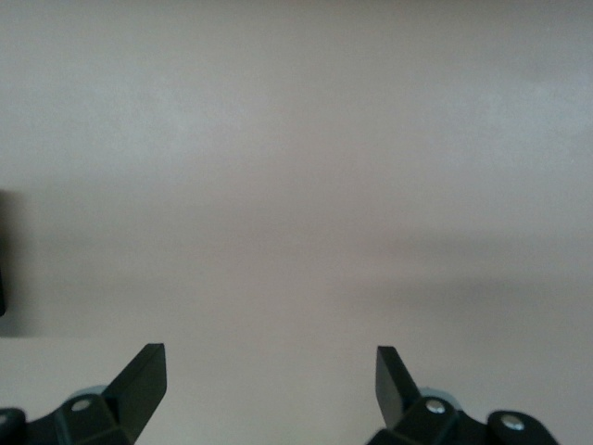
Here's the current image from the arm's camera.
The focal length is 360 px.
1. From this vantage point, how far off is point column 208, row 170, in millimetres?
558 mm
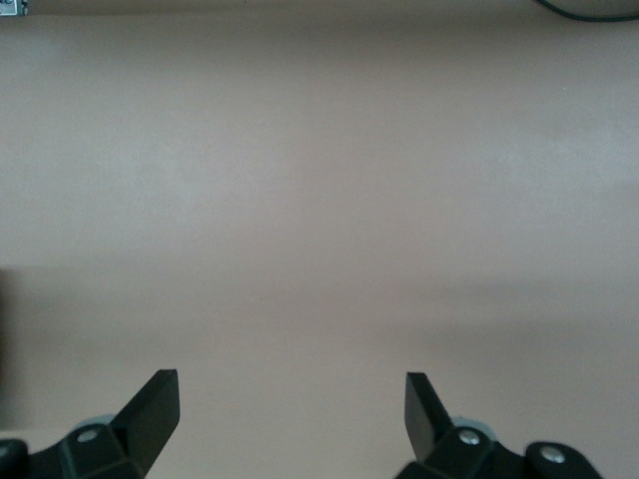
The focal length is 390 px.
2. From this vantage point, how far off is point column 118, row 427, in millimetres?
114 mm
